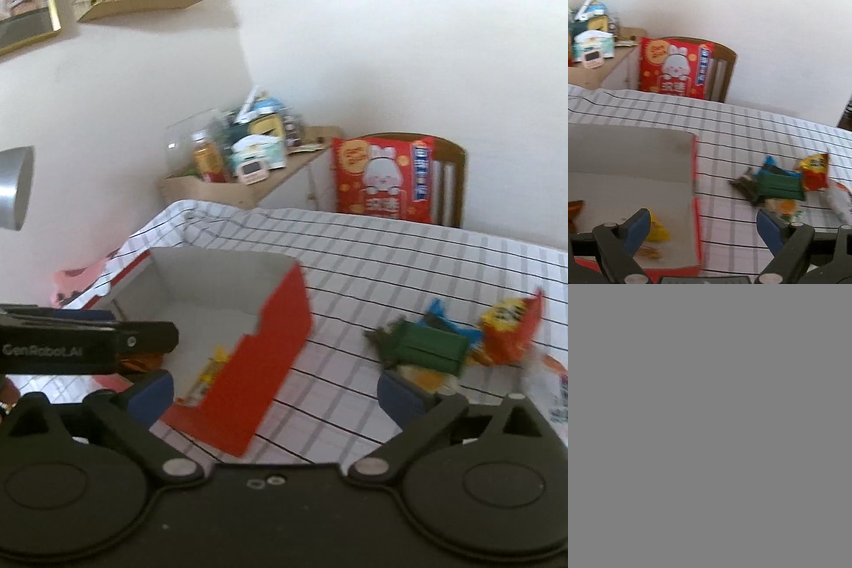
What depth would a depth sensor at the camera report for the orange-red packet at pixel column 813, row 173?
About 15.8 in.
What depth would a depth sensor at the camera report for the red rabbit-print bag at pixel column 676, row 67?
About 41.1 in.
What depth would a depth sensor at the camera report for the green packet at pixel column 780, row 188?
About 15.0 in.
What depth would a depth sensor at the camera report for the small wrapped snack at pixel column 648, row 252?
About 11.2 in.
